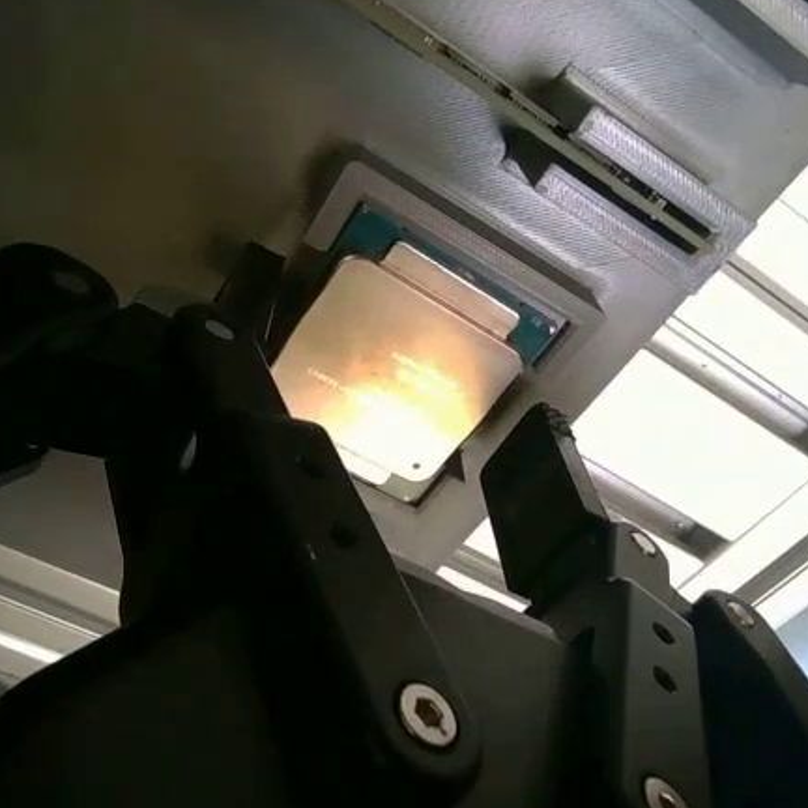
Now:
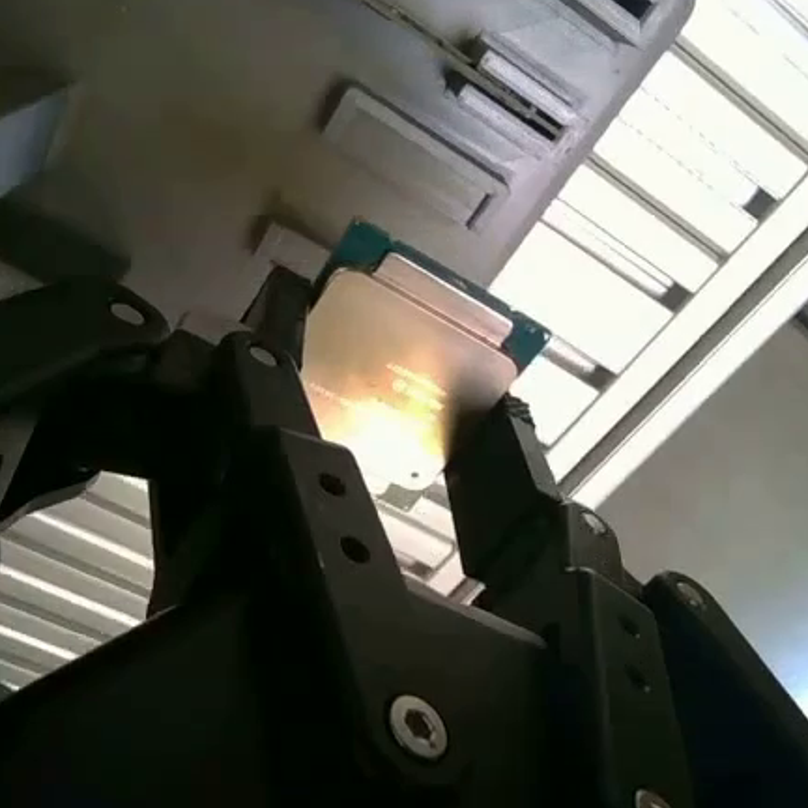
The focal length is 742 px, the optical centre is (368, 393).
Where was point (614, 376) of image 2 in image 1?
[726, 542]
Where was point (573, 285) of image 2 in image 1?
[680, 429]
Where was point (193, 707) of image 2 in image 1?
on the gripper
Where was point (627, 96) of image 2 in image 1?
[799, 170]
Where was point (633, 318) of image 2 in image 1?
[762, 472]
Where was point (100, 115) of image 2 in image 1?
out of view
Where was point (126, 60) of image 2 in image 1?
out of view
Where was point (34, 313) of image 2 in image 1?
on the gripper
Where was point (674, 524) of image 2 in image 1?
hidden
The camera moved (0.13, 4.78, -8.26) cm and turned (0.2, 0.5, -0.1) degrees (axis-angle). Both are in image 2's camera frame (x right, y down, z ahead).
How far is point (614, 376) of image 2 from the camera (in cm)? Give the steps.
In image 1: (726, 542)
Lens distortion: small
With the camera's turn undone = (726, 542) rotated by (-0.2, -0.5, 0.1) degrees = (718, 545)
Shift in y = 545 - 376 = 169 px
Pixels from centre = 545 - 393 = 152 px
Depth = (focal length * move down - pixels from centre * move ahead) / shift = (742 * 4.78 - 152 * (-8.26)) / 169 = (3546.76 - (-1255.52)) / 169 = 4802.28 / 169 = 28.4 cm
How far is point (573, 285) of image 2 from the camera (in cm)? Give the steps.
In image 1: (680, 429)
Lens distortion: small
With the camera's turn undone = (680, 429) rotated by (-0.2, -0.5, 0.1) degrees = (672, 432)
Shift in y = 432 - 285 = 147 px
Pixels from centre = 432 - 393 = 39 px
Depth = (focal length * move down - pixels from centre * move ahead) / shift = (742 * 4.78 - 39 * (-8.26)) / 147 = (3546.76 - (-322.14)) / 147 = 3868.9 / 147 = 26.3 cm
